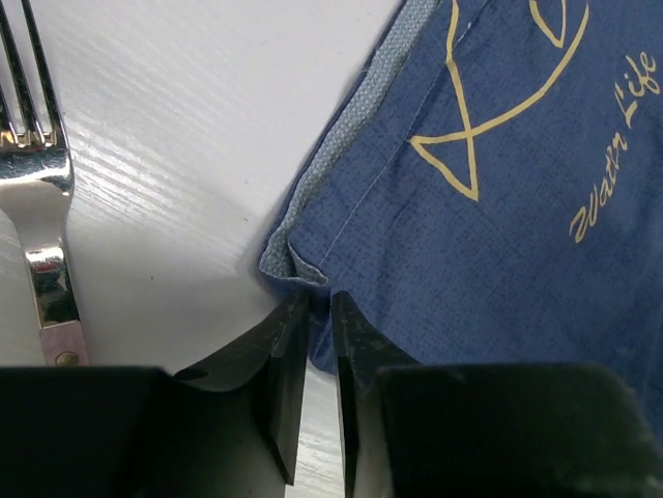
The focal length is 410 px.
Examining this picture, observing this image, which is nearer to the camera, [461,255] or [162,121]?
[162,121]

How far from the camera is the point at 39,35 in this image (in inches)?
5.14

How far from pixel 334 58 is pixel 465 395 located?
0.179m

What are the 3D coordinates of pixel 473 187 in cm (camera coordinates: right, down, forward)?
(7.2, -3.5, 20.9)

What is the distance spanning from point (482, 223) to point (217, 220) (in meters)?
0.134

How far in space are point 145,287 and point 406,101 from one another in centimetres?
14.2

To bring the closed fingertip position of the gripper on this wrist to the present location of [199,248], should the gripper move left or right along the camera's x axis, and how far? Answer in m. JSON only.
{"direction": "left", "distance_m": 0.046}

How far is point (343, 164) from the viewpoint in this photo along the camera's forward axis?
17.8 cm

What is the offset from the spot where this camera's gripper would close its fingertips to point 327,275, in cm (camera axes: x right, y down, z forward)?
(0.3, -0.8, 2.3)

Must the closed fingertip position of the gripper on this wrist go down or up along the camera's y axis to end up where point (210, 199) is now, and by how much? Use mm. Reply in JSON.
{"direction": "up", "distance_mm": 38}

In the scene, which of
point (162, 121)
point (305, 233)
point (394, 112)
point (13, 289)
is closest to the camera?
point (13, 289)

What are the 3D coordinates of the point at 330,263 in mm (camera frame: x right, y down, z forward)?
(-1, 3, 174)

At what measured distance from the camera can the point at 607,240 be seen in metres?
0.267

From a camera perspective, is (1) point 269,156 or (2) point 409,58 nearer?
(1) point 269,156

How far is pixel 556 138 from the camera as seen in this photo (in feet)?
0.783

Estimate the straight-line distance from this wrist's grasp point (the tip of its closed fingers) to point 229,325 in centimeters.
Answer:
4.0

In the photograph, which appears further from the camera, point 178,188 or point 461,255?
point 461,255

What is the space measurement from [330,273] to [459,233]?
74mm

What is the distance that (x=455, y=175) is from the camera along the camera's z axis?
0.668 feet

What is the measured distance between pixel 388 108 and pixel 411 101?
0.54 inches

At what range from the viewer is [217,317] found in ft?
0.523

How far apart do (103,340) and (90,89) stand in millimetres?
87

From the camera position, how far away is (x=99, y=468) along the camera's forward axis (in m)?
0.030

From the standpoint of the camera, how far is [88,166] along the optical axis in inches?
5.42

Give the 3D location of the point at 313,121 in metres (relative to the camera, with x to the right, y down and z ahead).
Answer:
(-0.009, -0.058, 0.177)

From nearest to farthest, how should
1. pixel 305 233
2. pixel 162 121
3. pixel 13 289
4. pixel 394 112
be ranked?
pixel 13 289 < pixel 162 121 < pixel 305 233 < pixel 394 112

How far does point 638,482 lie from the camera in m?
0.029
